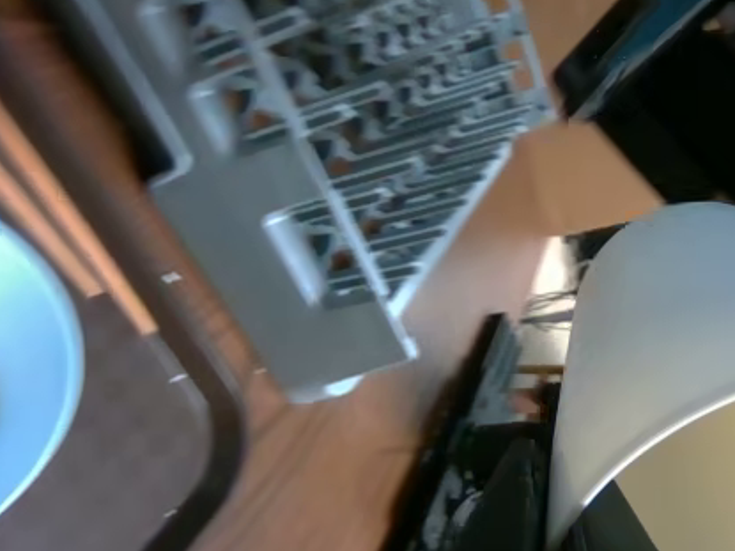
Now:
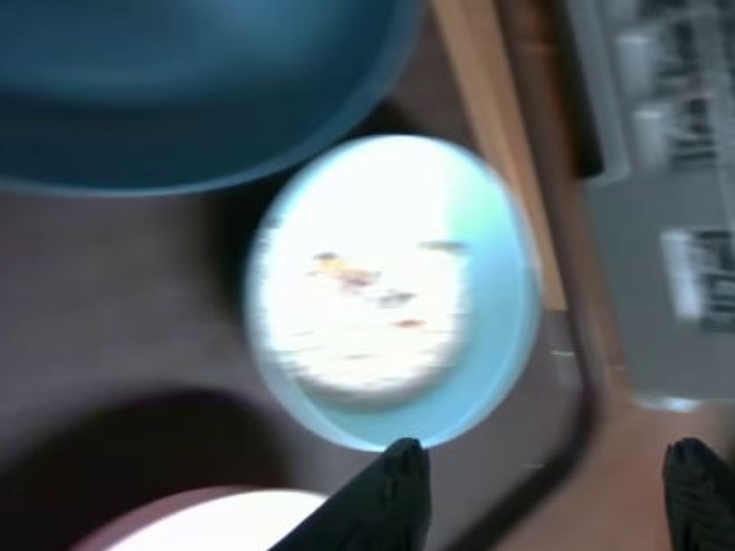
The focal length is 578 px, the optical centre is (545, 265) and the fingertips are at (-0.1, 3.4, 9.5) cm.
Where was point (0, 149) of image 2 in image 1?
out of view
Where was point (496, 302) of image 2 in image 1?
[27, 352]
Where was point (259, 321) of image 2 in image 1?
out of view
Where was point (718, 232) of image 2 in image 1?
[319, 209]
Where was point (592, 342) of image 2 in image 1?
[216, 354]
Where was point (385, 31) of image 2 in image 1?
out of view
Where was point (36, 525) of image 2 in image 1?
out of view
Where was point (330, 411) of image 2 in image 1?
out of view
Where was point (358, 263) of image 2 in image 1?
out of view
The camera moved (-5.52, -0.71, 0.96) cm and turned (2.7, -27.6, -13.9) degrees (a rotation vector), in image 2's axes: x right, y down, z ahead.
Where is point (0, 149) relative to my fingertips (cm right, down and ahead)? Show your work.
In image 1: out of view, so can't triangulate
Depth ≈ 14.9 cm
Right of the camera ≈ -14.2 cm
Down from the camera ≈ -3.0 cm
Offset = (right, down, depth) - fingertips = (-14.2, -3.0, 14.9) - (-0.1, 3.4, 9.5) = (-14.1, -6.4, 5.4) cm
Between the fingers? no
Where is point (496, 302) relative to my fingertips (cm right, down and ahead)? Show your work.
In image 1: (27, 352)
Lens distortion: small
Corrected for the turn = (27, 352) rotated by (-2.7, 27.6, 13.9) degrees = (389, 288)
Parallax in x = 389 - 496 = -107 px
Pixels from centre = 389 - 545 = -156 px
Depth = (focal length · move right - pixels from centre · move ahead) / parallax = (578 · (-5.52) - (-156) · 0.96) / (-107) = (-3190.56 - (-149.76)) / (-107) = -3040.8 / (-107) = 28.4 cm
Right of the camera = (x - centre x) · depth / focal length = (496 - 545) · 28.4 / 578 = -2.4 cm
Down from the camera = (y - centre y) · depth / focal length = (302 - 265) · 28.4 / 578 = 1.8 cm
Offset = (right, down, depth) - fingertips = (-2.4, 1.8, 28.4) - (-0.1, 3.4, 9.5) = (-2.3, -1.6, 18.9) cm
Between the fingers? no
